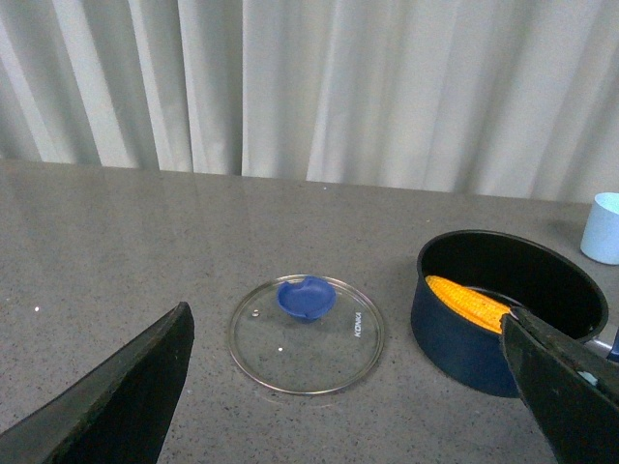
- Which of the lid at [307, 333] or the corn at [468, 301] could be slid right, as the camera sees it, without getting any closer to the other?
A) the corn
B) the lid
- A) the corn
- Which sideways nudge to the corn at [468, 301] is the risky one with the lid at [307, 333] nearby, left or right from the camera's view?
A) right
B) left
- B) left
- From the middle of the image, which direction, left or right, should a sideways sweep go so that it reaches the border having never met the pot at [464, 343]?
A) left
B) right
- A) left
